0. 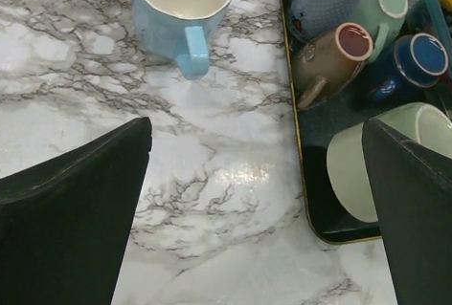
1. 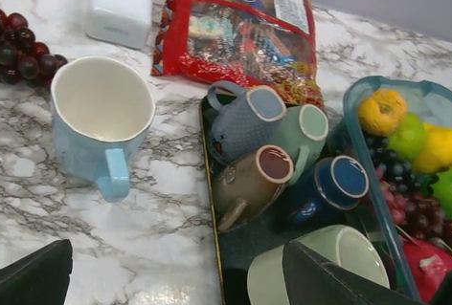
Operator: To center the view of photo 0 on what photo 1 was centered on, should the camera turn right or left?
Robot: right
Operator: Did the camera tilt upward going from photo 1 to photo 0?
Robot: no
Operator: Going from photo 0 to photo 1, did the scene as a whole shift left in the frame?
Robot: yes
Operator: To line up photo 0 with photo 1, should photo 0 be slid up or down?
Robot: down
